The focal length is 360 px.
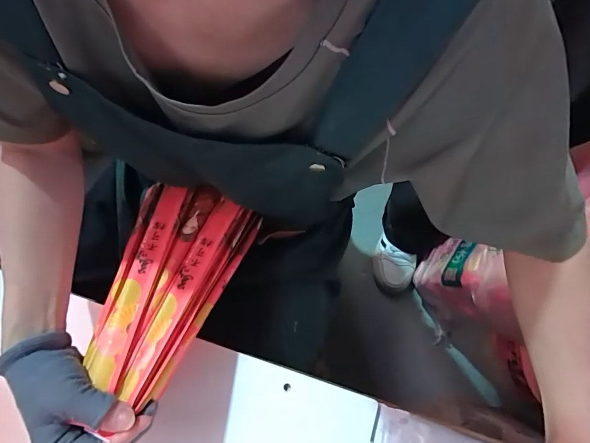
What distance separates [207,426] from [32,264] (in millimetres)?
249

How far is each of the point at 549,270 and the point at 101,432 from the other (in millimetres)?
397

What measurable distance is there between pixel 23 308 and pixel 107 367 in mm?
90

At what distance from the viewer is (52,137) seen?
0.342 metres

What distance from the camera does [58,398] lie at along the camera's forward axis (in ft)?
0.898

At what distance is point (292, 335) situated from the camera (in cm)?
46.6

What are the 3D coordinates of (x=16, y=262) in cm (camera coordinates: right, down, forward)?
(-25.2, 3.7, 32.4)

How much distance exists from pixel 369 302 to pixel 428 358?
0.187 m

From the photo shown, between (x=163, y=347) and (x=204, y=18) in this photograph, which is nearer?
(x=204, y=18)

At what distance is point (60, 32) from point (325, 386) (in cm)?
39.4

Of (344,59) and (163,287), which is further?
(163,287)

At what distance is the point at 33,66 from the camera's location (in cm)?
22.6

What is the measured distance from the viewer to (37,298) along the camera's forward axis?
32.2cm

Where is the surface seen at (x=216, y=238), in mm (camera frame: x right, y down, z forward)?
(-86, 19, 392)

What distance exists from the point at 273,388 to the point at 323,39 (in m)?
0.360

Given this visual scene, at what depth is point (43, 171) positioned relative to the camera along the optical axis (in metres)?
0.350

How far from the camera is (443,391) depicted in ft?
2.680

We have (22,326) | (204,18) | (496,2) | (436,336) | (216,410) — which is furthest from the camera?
(436,336)

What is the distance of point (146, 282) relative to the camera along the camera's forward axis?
35.2 cm

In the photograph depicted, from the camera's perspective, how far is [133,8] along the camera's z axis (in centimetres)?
19.7

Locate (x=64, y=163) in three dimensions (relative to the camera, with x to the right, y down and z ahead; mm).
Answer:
(-237, -60, 369)

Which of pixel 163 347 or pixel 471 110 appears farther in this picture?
pixel 163 347

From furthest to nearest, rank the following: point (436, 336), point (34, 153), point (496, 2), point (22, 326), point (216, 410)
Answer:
point (436, 336)
point (216, 410)
point (34, 153)
point (22, 326)
point (496, 2)
